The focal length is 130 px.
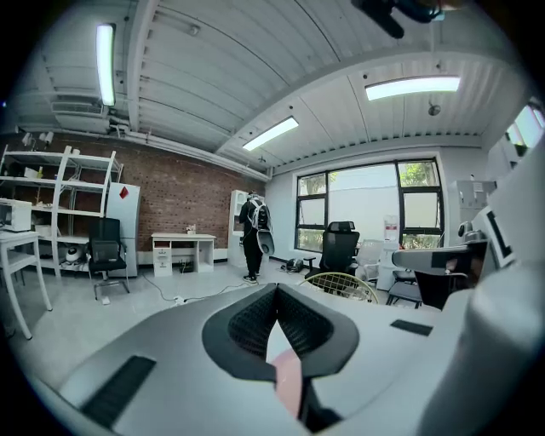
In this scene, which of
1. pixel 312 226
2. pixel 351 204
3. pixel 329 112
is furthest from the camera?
pixel 312 226

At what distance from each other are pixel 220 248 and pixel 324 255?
2416mm

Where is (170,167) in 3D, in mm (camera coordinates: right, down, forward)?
(-2147, -1077, 2115)

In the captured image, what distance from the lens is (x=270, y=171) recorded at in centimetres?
367.3

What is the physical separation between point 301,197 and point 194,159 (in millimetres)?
2805

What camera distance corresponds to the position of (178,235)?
203.8 cm

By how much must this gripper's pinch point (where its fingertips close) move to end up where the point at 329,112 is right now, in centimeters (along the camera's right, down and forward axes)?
(81.3, -167.1, 141.8)

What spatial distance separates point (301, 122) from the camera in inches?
71.94

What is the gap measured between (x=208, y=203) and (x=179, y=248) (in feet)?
3.848

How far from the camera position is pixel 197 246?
216.3cm

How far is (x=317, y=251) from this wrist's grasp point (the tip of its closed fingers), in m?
3.270

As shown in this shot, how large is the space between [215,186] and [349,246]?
117.43 inches

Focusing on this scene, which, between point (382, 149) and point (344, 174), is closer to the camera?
point (382, 149)

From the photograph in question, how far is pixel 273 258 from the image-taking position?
355.8cm

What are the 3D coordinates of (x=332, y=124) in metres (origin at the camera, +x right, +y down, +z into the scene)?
(0.969, -1.595, 1.765)

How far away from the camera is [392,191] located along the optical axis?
6.527 feet

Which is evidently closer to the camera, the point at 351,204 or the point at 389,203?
the point at 389,203

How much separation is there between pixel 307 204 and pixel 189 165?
3.011 meters

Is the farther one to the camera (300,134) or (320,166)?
(320,166)

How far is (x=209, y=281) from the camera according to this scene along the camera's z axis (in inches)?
72.60

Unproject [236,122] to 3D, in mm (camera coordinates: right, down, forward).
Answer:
(-673, -1701, 1878)

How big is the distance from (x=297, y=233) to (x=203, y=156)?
2947 millimetres

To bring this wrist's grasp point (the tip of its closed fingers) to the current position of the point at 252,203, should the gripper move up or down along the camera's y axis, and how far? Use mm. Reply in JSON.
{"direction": "up", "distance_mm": 326}

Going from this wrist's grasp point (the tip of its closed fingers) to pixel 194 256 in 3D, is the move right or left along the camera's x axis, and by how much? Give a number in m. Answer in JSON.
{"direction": "left", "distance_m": 1.611}

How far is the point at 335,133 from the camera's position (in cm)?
195.6

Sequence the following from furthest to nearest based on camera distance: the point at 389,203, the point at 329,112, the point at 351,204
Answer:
the point at 351,204 > the point at 389,203 > the point at 329,112

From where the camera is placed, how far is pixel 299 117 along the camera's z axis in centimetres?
171.5
